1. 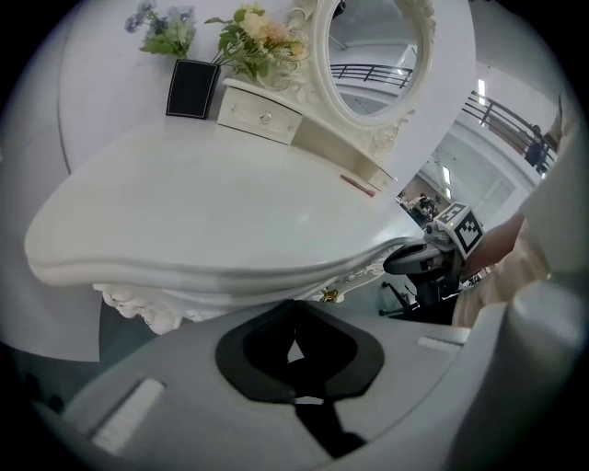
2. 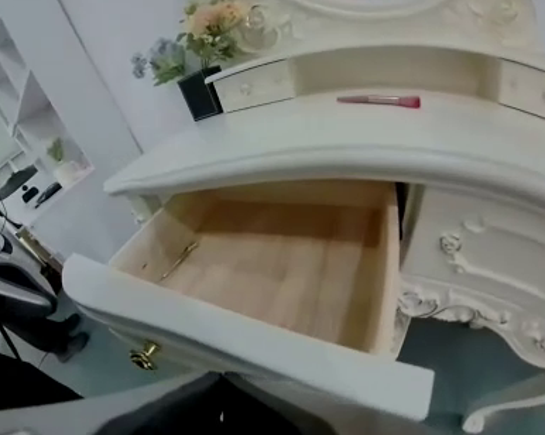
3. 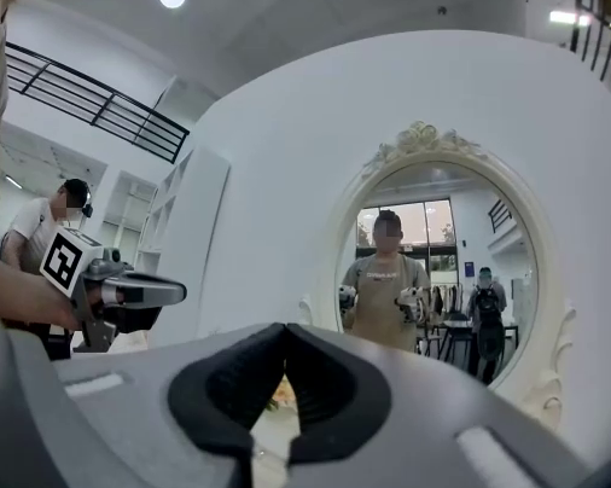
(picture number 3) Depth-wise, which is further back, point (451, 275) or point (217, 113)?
As for point (451, 275) and point (217, 113), the farther away is point (217, 113).
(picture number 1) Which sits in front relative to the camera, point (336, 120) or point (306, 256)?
Looking at point (336, 120) and point (306, 256), what sits nearer the lens is point (306, 256).
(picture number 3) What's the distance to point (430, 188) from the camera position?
As far as I can tell, point (430, 188) is 43.7 centimetres from the camera.
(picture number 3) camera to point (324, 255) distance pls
The camera is separated from point (324, 255) by 49.5 centimetres.
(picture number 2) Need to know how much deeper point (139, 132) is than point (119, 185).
The camera's distance to point (139, 132) is greater than its distance to point (119, 185) by 55.0 centimetres.
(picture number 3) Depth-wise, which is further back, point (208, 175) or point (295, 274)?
Of point (208, 175) and point (295, 274), the more remote from the camera is point (208, 175).
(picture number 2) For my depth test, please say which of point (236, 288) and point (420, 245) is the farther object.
Depth comparison of point (236, 288) and point (420, 245): the farther is point (236, 288).
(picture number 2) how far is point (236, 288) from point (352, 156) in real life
Straight-line distance, point (352, 156) to point (236, 288): 20.4 centimetres.
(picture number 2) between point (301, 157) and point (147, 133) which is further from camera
Between point (301, 157) and point (147, 133), the object deeper in the scene is point (147, 133).
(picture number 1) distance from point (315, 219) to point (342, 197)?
The segment joining point (315, 219) and point (342, 197) has a length of 11.4 centimetres.
